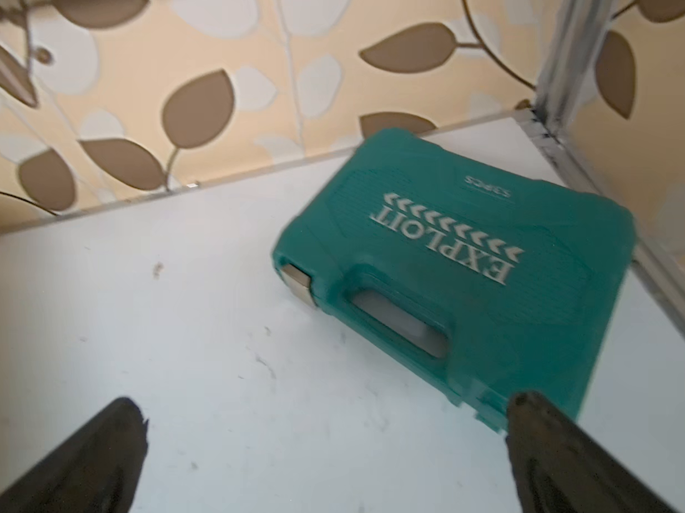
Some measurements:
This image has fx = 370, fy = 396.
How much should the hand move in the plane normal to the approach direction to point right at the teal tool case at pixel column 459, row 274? To line the gripper up with the teal tool case at pixel column 459, row 274 in its own frame, it should move 103 millimetres right and 78 millimetres down.
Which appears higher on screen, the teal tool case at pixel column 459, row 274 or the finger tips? The teal tool case at pixel column 459, row 274 is higher in the 2D image.
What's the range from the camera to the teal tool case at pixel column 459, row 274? The z-distance from the camera to the teal tool case at pixel column 459, row 274 is 281 millimetres.
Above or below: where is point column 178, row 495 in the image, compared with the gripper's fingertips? Point column 178, row 495 appears below the gripper's fingertips in the image.
